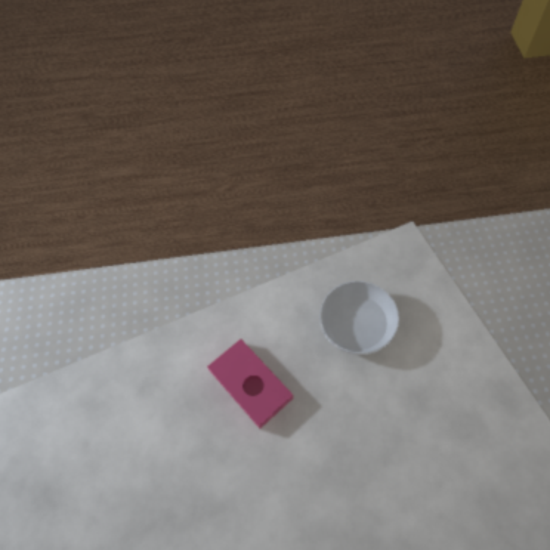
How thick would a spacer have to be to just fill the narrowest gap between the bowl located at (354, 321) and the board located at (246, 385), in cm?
around 7.2 cm

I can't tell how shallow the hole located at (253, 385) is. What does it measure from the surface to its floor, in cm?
around 1.2 cm

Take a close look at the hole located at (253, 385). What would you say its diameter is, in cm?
around 2.4 cm

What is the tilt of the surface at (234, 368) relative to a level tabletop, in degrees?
around 0 deg

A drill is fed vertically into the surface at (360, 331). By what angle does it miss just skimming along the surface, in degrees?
around 90 deg

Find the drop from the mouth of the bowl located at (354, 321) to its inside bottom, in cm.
around 1.9 cm

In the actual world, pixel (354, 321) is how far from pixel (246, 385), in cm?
around 14.8 cm

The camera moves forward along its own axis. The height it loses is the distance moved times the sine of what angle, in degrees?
around 62 deg

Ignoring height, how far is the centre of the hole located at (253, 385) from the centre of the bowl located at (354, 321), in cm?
around 14.6 cm

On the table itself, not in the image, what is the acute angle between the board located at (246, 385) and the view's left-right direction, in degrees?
around 49 deg

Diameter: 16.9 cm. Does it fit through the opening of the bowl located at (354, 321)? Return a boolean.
false

